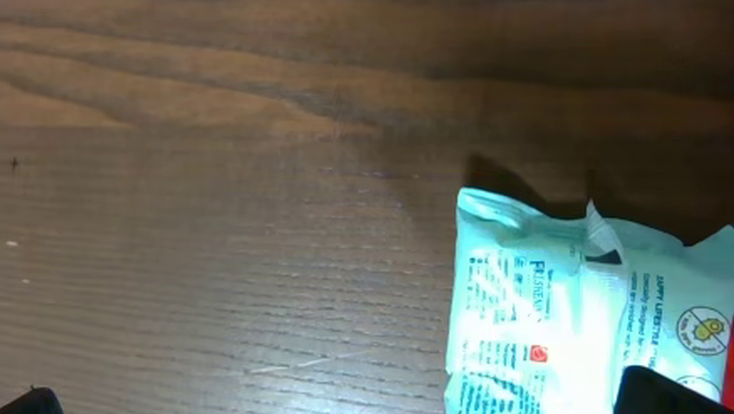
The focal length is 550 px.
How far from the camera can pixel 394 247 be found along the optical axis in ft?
0.641

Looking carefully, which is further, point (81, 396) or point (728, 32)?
point (81, 396)

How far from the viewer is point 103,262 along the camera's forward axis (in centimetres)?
21.7

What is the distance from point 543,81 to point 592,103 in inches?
0.67

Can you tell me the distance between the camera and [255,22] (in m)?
0.207

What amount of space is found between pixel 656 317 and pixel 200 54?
180 millimetres

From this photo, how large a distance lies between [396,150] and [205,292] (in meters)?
0.092

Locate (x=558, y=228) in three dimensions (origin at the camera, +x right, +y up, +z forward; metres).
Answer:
(0.059, -0.007, 0.172)

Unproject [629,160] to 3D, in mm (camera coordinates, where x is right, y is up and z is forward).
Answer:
(84, 15, 182)

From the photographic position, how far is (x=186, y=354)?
0.209m

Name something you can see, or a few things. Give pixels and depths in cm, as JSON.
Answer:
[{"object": "teal packet", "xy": [550, 381], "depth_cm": 16.5}]

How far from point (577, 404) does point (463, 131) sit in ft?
0.308

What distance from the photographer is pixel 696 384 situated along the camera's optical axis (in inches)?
5.86

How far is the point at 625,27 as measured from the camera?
184 mm

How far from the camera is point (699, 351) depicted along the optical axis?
5.86 inches

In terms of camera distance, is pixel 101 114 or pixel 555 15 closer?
pixel 555 15

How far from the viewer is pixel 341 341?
198mm
